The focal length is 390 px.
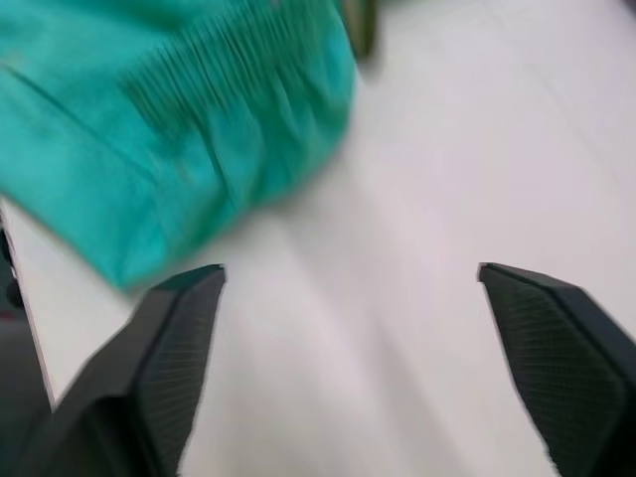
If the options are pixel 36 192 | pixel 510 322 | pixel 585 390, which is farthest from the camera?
pixel 36 192

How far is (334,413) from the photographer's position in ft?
0.56

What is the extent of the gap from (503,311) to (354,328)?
0.342ft

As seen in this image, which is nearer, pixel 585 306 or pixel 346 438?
pixel 585 306

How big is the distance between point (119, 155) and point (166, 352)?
121mm

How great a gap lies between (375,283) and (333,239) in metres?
0.03

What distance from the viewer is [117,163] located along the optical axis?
158mm

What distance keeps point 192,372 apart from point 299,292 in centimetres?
11.2

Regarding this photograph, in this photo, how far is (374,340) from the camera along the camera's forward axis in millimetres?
190

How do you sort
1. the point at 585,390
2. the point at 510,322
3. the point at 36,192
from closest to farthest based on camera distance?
the point at 585,390
the point at 510,322
the point at 36,192

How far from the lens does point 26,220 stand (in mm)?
159

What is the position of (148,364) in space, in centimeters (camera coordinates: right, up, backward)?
(-2.5, -1.9, -6.0)

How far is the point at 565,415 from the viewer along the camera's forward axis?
0.07 metres

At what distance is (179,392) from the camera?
6.9 cm

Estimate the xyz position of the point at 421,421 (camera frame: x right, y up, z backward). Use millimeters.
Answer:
(50, -84, -178)

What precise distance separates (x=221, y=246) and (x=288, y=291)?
0.04m

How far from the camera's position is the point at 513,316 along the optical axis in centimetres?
8.7

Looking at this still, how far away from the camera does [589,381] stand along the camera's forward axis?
0.209 ft

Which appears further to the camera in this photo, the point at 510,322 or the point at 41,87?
the point at 41,87

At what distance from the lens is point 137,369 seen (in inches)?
2.32

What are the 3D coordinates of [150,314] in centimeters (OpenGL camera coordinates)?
(-2.9, -1.4, -6.9)

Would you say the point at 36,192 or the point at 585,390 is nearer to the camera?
the point at 585,390

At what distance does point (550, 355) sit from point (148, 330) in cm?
7.3
